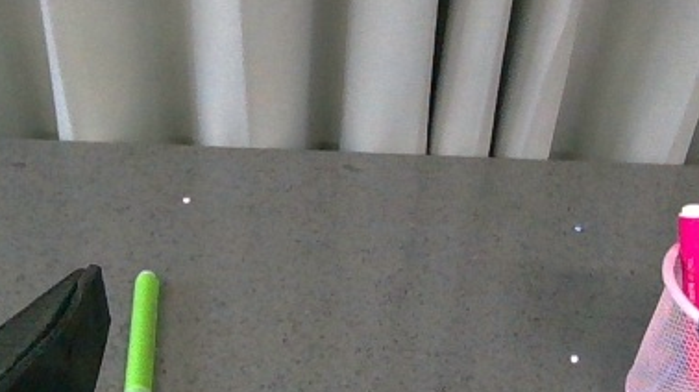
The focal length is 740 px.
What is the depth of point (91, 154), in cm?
64.5
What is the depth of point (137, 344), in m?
0.443
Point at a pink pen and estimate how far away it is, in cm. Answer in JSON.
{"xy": [694, 226], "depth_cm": 36.7}
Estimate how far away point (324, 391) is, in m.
0.434
